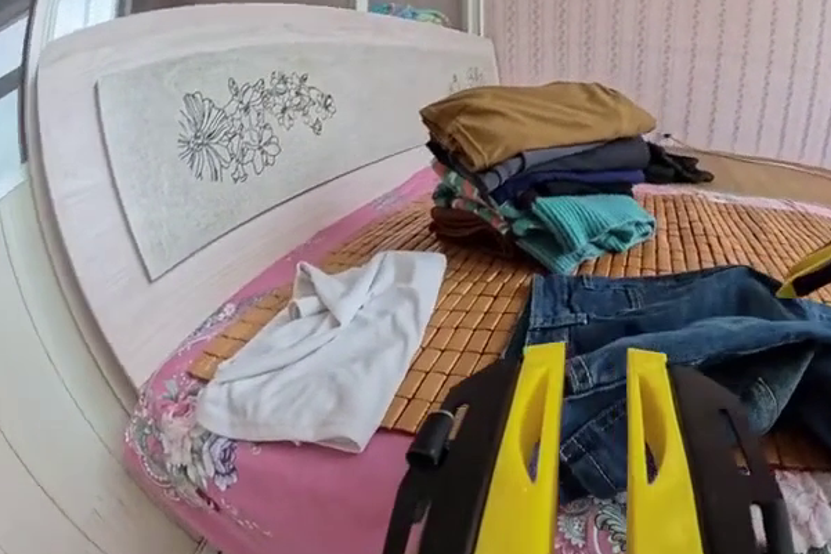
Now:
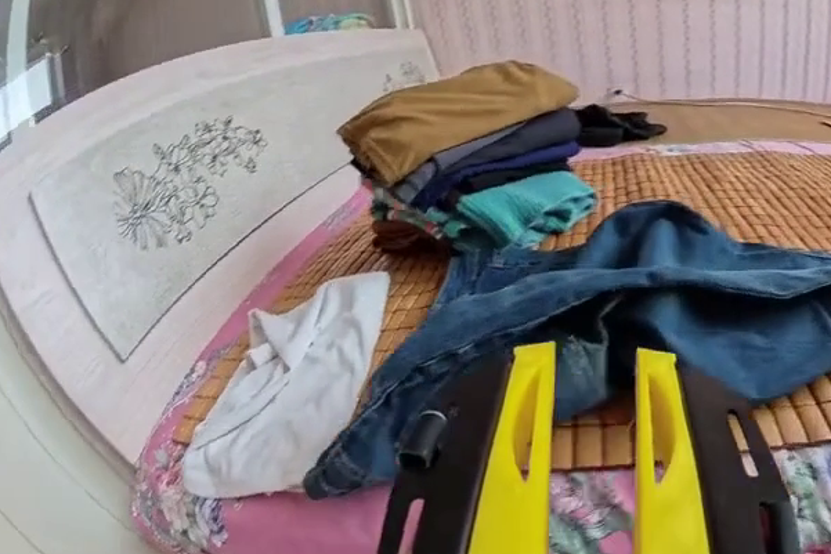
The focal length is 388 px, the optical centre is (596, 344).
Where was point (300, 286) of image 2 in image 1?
[347, 254]
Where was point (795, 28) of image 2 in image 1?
out of view
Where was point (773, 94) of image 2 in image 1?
[813, 161]
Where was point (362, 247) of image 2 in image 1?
[416, 230]
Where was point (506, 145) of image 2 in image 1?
[585, 159]
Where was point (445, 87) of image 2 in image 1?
[532, 93]
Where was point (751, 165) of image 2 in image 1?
[793, 222]
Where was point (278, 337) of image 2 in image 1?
[328, 293]
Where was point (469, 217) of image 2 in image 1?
[541, 218]
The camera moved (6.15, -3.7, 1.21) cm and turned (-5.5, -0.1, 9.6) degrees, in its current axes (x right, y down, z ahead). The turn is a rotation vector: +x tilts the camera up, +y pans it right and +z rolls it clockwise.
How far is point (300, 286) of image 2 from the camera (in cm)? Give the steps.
In image 1: (347, 254)
Lens distortion: too large to triangulate
Depth ≈ 58.6 cm
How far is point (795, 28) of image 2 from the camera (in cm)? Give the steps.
In image 1: out of view, so can't triangulate
Depth ≈ 138.3 cm
